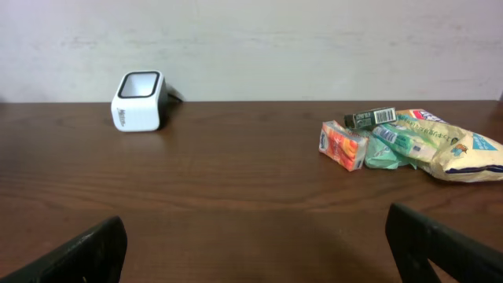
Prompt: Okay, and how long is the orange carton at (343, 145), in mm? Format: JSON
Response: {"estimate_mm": 72}

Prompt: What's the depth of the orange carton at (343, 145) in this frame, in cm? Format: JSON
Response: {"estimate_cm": 36.6}

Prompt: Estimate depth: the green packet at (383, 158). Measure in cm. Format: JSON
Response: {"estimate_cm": 36.8}

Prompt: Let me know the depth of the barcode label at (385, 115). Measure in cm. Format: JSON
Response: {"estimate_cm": 38.6}

